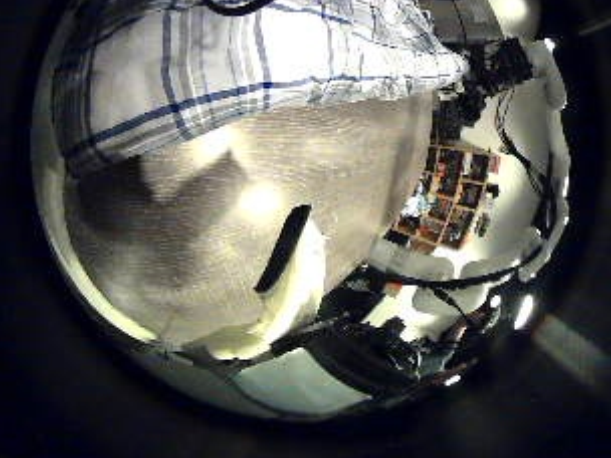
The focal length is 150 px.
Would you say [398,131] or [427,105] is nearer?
[398,131]

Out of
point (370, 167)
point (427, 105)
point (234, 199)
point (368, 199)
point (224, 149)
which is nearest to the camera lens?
point (224, 149)

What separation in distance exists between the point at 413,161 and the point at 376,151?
0.947ft

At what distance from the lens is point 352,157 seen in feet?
0.449

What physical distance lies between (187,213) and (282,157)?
0.065 m

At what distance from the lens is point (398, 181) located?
29.6 centimetres

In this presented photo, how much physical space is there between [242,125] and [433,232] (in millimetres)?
2968

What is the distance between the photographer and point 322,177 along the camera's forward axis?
0.122 m

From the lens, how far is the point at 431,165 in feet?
5.765

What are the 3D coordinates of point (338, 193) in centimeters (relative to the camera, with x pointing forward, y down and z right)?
(14.9, -3.3, 3.3)

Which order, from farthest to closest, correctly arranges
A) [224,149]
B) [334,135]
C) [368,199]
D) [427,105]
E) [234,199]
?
[427,105]
[368,199]
[334,135]
[234,199]
[224,149]

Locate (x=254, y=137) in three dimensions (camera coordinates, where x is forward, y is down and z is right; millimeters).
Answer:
(69, -46, -29)

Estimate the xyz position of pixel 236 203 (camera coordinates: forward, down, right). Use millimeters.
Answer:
(86, -12, -40)

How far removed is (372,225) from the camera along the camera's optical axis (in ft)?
0.907

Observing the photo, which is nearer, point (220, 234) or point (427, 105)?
point (220, 234)

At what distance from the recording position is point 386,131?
0.166m

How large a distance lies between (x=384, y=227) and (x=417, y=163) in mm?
275

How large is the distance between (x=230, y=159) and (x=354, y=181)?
13.3 cm

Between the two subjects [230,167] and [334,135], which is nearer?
[230,167]

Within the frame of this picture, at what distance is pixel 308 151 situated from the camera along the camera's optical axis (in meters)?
0.098

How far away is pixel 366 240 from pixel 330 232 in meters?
0.141

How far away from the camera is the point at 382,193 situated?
0.246 meters

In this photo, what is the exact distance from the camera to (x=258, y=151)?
0.248 ft
